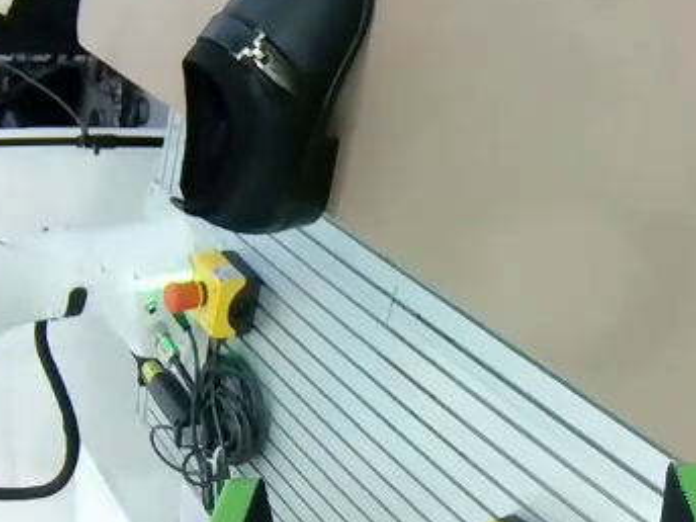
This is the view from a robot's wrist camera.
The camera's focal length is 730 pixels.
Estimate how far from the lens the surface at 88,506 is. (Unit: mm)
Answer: Roughly 1172 millimeters from the viewpoint.
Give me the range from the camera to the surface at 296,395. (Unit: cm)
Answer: The camera is 83.6 centimeters from the surface at 296,395.
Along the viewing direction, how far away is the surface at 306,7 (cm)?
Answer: Its depth is about 46.2 centimeters.
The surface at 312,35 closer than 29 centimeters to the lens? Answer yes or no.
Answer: No
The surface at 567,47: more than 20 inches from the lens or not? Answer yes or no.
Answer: No
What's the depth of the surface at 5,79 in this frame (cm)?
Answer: Looks like 299.1 centimeters.
